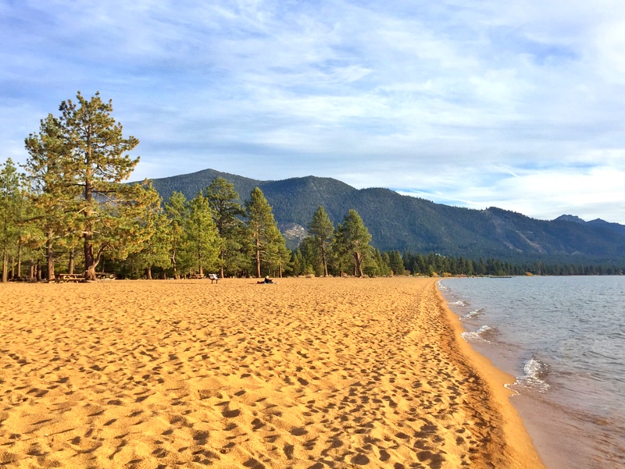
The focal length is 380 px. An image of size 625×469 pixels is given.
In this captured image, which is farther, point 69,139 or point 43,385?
point 69,139

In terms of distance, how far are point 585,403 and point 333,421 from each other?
20.3 feet

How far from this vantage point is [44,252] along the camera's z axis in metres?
42.3

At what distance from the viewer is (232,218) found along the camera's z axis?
5769 centimetres

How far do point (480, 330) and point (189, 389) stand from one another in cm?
1564

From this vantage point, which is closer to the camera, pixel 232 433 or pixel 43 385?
pixel 232 433

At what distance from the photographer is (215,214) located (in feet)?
186

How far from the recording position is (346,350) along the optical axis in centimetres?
1002

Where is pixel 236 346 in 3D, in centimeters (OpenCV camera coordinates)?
(-182, 269, 919)

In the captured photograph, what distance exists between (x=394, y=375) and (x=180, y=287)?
23.0 metres

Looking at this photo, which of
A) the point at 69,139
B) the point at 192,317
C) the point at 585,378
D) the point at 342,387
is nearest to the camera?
the point at 342,387

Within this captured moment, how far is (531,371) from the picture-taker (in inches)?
423

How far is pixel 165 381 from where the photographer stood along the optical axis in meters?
6.54

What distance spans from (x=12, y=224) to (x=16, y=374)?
110ft

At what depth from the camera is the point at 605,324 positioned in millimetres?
21156

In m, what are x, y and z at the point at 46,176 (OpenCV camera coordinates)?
(-19.47, -4.23, 28.16)

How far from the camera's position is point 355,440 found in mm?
5043

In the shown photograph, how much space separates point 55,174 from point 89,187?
2.41 metres

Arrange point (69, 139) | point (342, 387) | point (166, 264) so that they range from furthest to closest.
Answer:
point (166, 264), point (69, 139), point (342, 387)

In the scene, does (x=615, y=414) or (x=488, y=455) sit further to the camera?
(x=615, y=414)

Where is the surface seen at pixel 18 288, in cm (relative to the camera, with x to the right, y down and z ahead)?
(-1789, 328, 2341)

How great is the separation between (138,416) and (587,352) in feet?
48.5

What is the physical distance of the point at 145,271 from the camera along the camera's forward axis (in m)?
59.3
